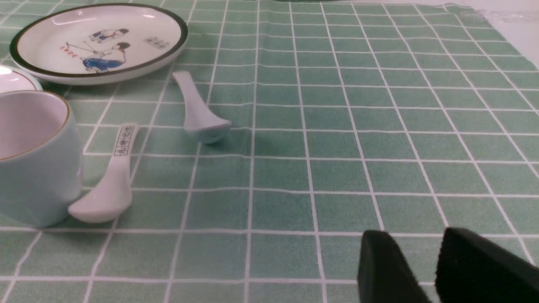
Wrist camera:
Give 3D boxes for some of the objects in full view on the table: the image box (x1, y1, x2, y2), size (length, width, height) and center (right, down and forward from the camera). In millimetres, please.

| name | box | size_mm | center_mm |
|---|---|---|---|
| white ceramic spoon | [68, 123, 139, 223] | [112, 35, 23] | [-114, 14, 300] |

